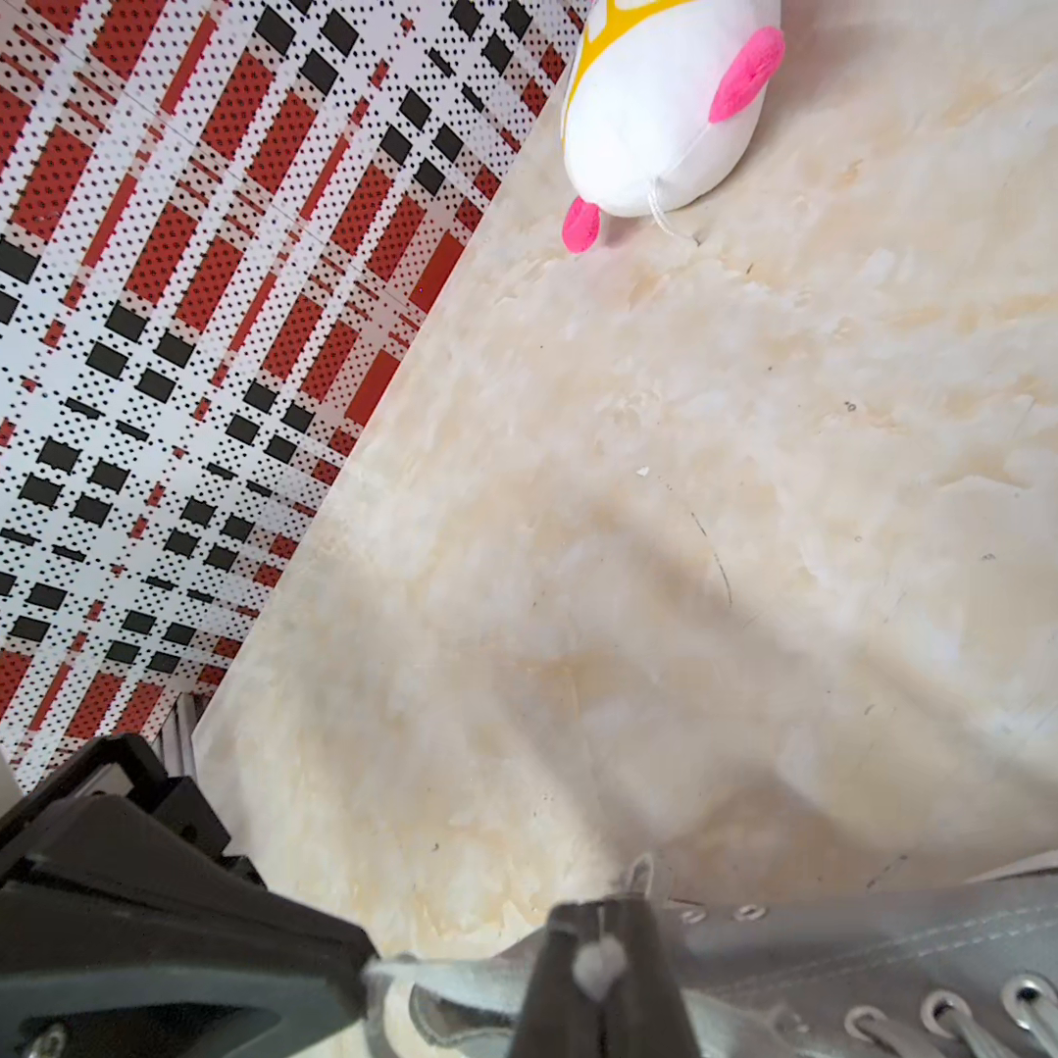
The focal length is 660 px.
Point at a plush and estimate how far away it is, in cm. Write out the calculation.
Position in the image: (676, 63)
Endpoints: (563, 126), (755, 126)
Size in pixels = 755 - 563 = 192 px
Physical size ~ 9.3 cm
Depth = focal length * physical size / size in pixels = 660 * 9.3 / 192 = 32.0 cm
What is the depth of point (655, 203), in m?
0.33
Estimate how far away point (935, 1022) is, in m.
0.14
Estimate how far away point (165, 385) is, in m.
0.52
